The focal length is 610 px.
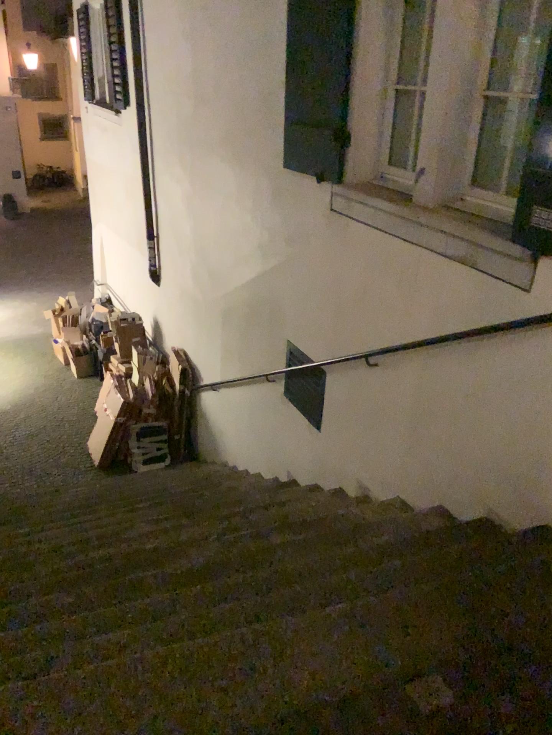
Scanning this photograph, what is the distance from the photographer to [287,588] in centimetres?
216

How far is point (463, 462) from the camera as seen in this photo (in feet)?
9.41

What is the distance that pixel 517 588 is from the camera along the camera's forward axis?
74.4 inches

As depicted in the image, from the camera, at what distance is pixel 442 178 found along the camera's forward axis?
2.87m

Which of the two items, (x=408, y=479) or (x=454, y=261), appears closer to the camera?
(x=454, y=261)

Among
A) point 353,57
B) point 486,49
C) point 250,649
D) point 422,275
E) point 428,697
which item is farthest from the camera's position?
point 353,57

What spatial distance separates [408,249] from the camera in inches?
119

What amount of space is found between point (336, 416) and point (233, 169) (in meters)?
2.16

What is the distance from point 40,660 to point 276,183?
3.37 metres

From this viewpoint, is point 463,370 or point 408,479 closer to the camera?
point 463,370

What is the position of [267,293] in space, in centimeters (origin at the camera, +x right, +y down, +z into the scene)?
(-6, -51, 467)

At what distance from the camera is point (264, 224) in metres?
4.56

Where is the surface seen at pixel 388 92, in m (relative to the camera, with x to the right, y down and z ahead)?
(0.60, -1.42, 3.24)

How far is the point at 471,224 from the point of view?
8.65ft

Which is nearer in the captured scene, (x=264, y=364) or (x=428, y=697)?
(x=428, y=697)

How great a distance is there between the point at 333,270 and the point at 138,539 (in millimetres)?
1925

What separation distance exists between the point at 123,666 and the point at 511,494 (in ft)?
5.66

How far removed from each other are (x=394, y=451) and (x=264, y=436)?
5.69 ft

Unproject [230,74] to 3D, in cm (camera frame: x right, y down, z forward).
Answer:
(-33, -208, 446)

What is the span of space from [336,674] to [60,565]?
188cm

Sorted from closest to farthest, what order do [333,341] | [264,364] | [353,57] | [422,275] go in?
[422,275]
[353,57]
[333,341]
[264,364]

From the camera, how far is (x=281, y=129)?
4.05 meters

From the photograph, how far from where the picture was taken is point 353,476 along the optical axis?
12.6ft
